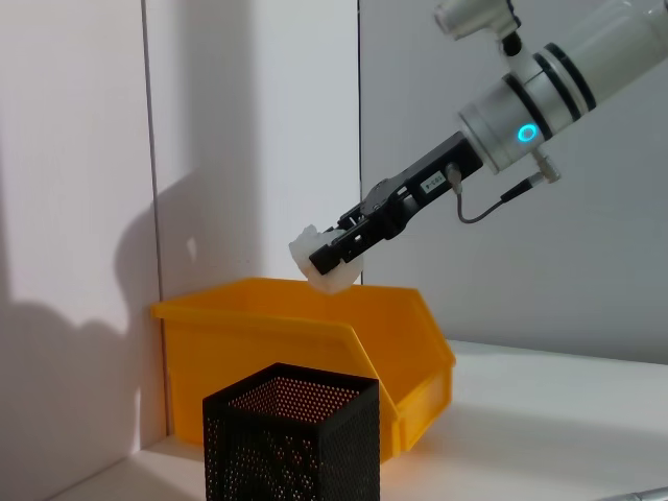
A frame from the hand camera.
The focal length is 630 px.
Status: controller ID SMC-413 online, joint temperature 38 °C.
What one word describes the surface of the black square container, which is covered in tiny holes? Mesh
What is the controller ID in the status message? SMC-413
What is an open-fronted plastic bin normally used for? Storing small parts or items
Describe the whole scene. A white robot arm with a black gripper reaches in from the upper right, holding a crumpled white object above an open yellow-orange bin. A black container stands in front of the bin on a white surface. Pale panels with soft shadows form the background.
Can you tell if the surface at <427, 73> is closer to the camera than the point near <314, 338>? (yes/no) no
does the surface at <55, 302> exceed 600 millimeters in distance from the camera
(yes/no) no
